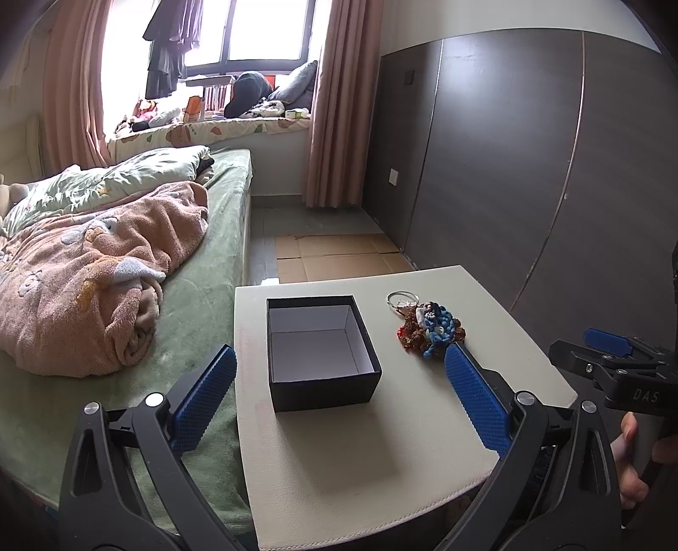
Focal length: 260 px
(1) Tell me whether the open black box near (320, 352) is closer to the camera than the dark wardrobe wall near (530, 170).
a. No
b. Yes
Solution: b
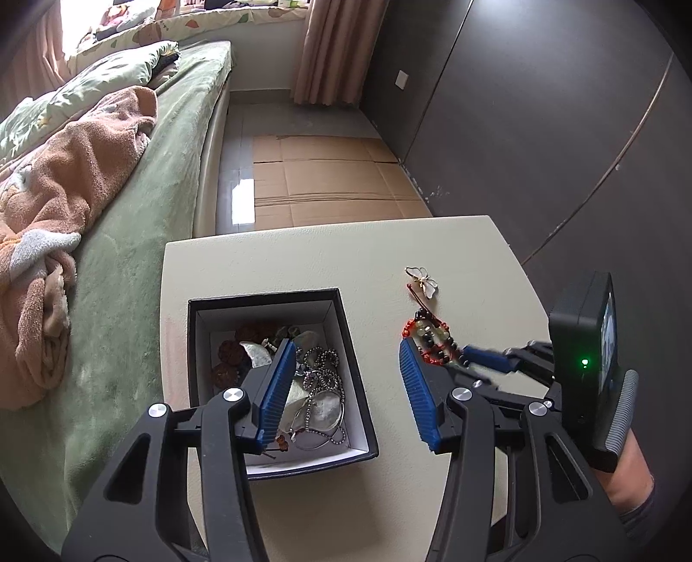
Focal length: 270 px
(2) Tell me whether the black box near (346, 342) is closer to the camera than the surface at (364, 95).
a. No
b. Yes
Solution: b
